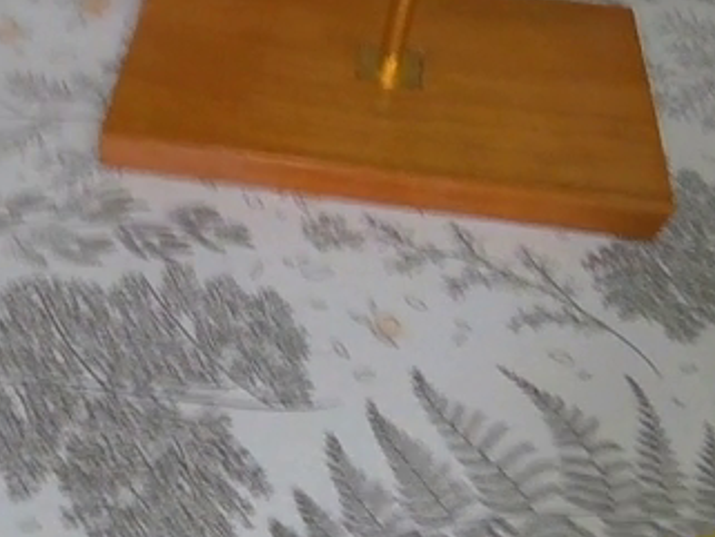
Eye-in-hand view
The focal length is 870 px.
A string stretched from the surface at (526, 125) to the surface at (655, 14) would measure 132 mm.
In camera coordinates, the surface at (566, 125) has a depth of 346 mm.
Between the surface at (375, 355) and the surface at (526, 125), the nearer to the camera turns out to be the surface at (375, 355).
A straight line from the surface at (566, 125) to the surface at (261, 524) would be 193 mm long.
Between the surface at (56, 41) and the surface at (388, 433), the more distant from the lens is the surface at (56, 41).
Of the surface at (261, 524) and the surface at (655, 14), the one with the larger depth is the surface at (655, 14).
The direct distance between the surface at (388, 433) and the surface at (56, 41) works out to 221 mm.
